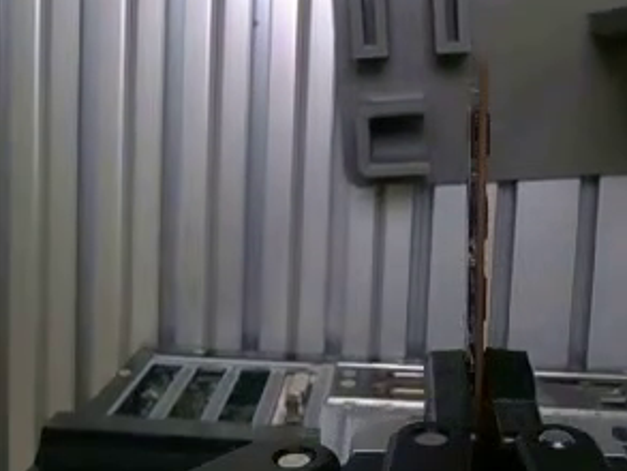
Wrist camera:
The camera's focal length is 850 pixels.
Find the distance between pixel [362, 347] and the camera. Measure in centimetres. Roughly 41.0 centimetres from the viewpoint.
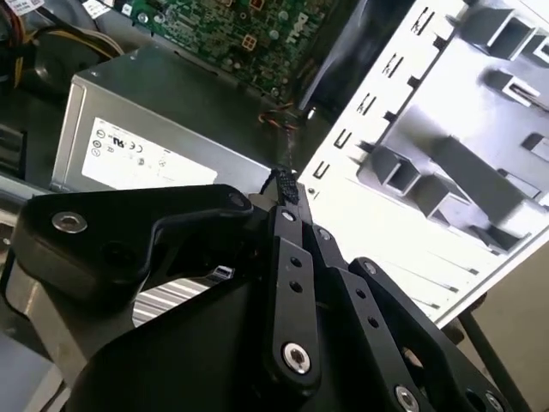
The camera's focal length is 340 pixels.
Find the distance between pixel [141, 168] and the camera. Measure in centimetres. Roughly 21.6 centimetres from the viewpoint.
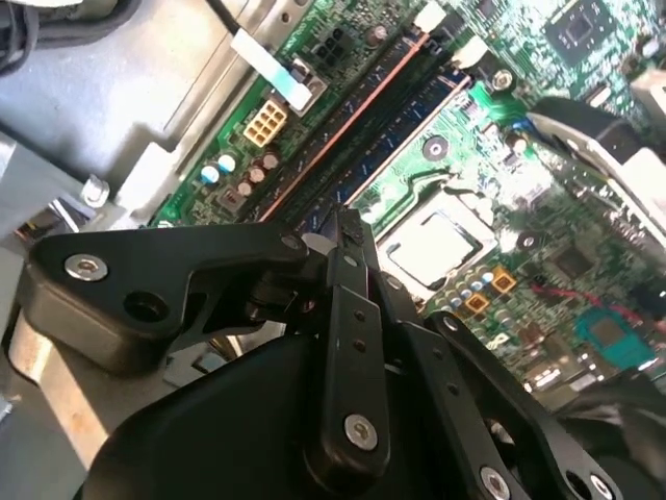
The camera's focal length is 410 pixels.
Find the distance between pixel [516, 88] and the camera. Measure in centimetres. Roughly 17.8 centimetres from the viewpoint.
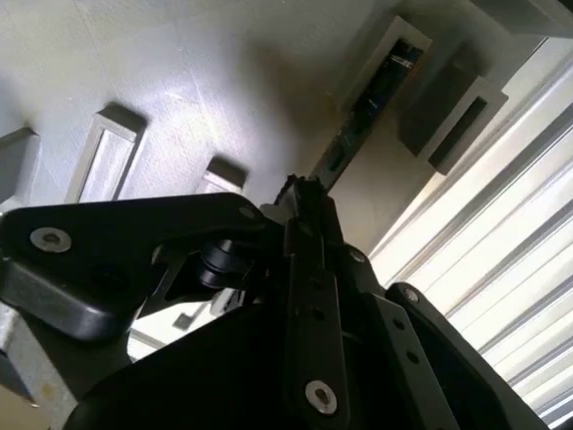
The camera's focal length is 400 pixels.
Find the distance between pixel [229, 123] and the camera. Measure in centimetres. Roughly 16.6 centimetres from the viewpoint.
